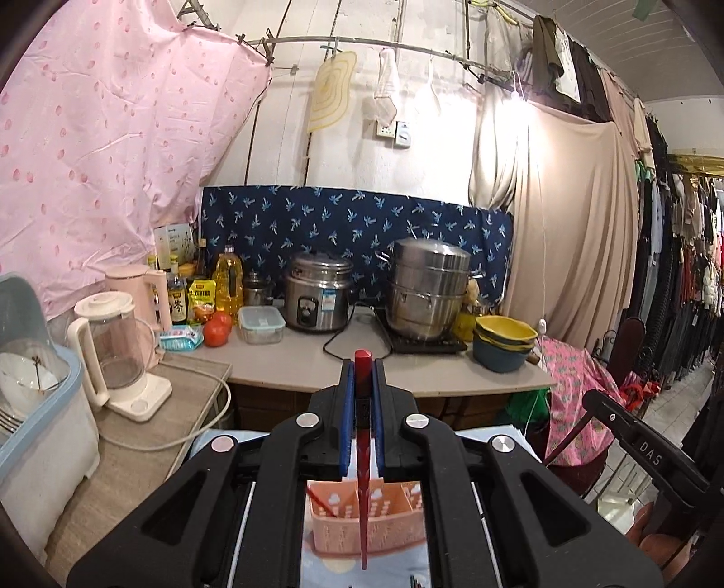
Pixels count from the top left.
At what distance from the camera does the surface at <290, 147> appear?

approximately 113.7 cm

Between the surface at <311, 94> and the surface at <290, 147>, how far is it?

approximately 29.3 cm

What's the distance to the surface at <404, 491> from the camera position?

approximately 30.8 cm

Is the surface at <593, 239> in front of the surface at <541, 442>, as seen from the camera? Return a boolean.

false

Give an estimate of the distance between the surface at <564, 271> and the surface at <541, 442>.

approximately 80.4 cm

